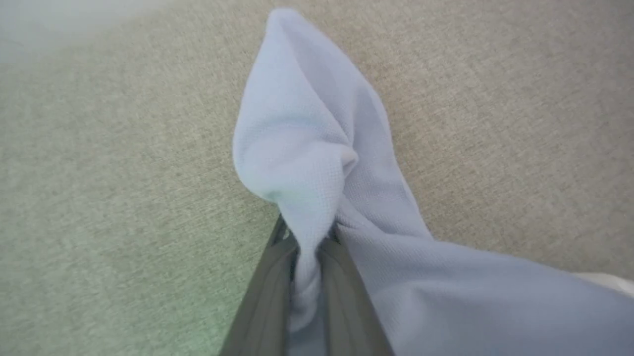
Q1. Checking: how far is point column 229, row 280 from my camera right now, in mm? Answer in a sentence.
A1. Point column 229, row 280 has a depth from the camera of 110 millimeters.

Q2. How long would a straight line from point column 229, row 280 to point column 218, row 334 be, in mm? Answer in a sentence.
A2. The real-world distance between point column 229, row 280 and point column 218, row 334 is approximately 22 millimeters.

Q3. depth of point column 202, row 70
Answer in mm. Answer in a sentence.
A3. The distance from the camera to point column 202, row 70 comes out to 145 millimeters.

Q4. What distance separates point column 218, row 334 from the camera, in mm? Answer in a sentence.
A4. The z-distance from the camera to point column 218, row 334 is 103 millimeters.

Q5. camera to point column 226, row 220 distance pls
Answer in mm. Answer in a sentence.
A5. From the lens, point column 226, row 220 is about 117 millimeters away.

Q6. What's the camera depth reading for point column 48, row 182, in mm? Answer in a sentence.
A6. The depth of point column 48, row 182 is 121 millimeters.

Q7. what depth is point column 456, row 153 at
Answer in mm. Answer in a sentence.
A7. Along the camera's viewing axis, point column 456, row 153 is 131 millimeters out.

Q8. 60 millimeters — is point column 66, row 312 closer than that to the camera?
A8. nope

